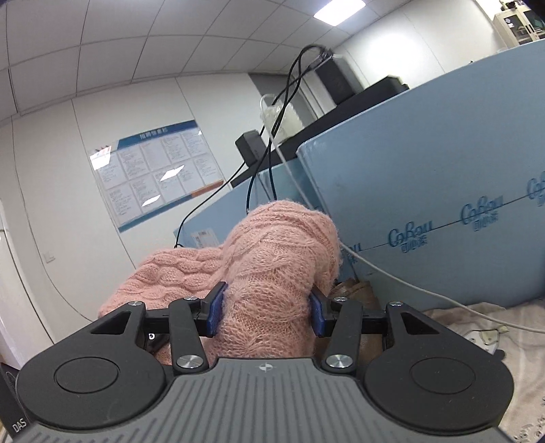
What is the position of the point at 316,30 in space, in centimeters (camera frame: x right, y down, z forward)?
(70.6, -260.7, 257.2)

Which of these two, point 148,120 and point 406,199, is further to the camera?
point 148,120

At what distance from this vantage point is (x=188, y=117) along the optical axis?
2.44 m

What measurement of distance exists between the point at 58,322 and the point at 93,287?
16.98 inches

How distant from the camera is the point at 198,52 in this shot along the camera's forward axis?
2.19 meters

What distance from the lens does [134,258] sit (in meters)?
1.87

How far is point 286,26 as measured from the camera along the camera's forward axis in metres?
2.29

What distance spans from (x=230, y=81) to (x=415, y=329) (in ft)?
11.36

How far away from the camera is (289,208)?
14.7 cm

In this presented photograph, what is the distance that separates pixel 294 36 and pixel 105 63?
2.31m

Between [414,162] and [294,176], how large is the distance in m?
0.15

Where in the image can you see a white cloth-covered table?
[477,323]

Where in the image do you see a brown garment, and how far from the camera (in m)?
[354,289], 0.255 m

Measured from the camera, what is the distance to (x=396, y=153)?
8.63 inches

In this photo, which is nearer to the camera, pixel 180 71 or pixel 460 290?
pixel 460 290

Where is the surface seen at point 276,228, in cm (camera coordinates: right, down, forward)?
(0.7, 0.1, 13.4)

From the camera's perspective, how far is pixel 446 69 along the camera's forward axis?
2270 millimetres

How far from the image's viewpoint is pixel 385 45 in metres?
2.70

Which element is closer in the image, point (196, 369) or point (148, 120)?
point (196, 369)
